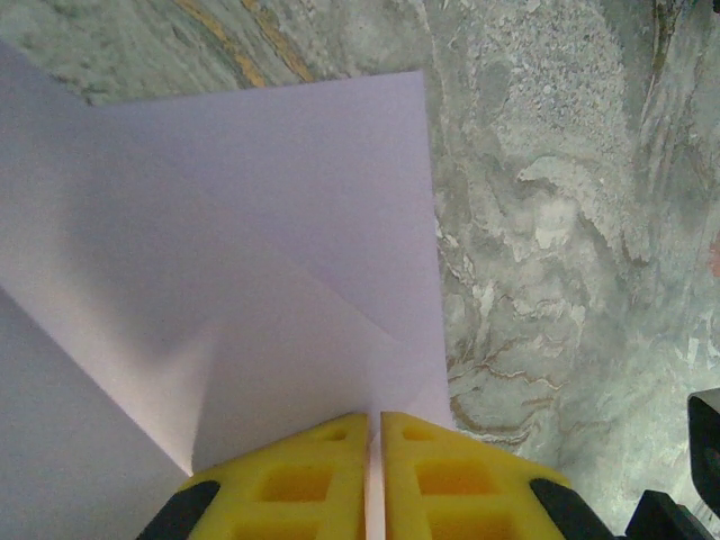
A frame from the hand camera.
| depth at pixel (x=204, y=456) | 71 mm |
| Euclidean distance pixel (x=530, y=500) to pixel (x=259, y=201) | 57 mm |
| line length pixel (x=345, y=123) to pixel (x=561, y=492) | 66 mm |
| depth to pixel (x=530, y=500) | 58 mm |
